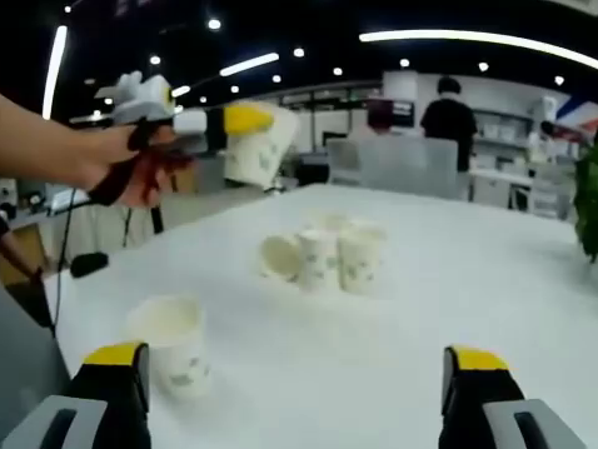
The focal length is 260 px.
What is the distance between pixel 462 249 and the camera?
0.510 meters

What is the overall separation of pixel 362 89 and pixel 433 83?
1614 mm

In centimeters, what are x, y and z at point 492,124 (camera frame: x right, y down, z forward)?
(349.3, -182.5, 358.5)

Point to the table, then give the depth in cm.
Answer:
[404, 342], 26.6 cm

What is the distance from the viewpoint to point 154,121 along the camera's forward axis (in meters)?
0.223

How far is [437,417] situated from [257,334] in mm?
218

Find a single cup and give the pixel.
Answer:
(172, 342)

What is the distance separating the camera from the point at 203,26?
2.821 meters

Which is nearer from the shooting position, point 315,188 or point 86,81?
point 315,188

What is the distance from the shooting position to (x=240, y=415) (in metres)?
0.180

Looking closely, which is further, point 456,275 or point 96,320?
point 456,275

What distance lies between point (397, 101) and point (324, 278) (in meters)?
3.008

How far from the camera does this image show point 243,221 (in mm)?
734

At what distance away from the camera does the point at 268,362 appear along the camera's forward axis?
0.813ft

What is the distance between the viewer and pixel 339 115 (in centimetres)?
555.9

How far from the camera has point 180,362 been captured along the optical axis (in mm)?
170

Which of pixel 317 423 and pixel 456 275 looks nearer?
pixel 317 423

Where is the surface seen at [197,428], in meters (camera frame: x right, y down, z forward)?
(-0.085, 0.171, 0.161)

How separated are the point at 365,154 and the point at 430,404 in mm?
1143
